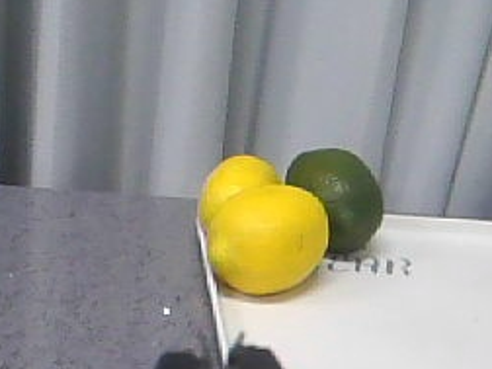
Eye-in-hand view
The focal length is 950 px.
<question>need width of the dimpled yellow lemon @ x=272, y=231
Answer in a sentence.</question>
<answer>The true width of the dimpled yellow lemon @ x=272, y=231 is 71 millimeters.</answer>
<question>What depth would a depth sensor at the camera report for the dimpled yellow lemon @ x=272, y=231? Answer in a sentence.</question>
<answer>The distance from the camera to the dimpled yellow lemon @ x=272, y=231 is 546 millimeters.</answer>
